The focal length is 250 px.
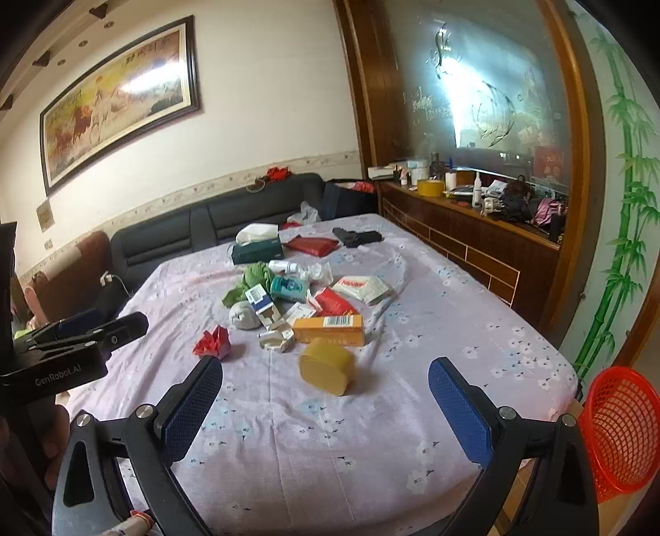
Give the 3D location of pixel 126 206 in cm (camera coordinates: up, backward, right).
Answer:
(66.6, -157.0, -167.4)

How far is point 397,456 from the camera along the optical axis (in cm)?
21.2

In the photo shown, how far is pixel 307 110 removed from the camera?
5.118 ft

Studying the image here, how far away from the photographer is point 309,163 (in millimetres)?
1755

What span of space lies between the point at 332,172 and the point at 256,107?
2.568 ft

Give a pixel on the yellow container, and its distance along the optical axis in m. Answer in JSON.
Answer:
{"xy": [328, 367], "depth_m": 0.280}

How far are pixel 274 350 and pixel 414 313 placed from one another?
0.803ft

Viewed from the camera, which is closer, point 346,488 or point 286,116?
point 346,488

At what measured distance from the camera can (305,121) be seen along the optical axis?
1602mm

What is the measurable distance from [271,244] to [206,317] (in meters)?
0.278

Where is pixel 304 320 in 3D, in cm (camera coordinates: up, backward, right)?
(-5.2, -37.8, -3.2)

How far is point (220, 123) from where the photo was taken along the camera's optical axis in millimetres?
1477

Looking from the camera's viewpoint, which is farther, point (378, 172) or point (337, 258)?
point (378, 172)

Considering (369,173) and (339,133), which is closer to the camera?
(369,173)

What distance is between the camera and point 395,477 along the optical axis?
0.190 m

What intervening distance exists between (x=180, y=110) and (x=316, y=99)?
1.041 m

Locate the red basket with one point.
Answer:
(619,429)

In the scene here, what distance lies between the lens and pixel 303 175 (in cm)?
169.1

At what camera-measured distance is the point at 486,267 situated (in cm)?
63.5
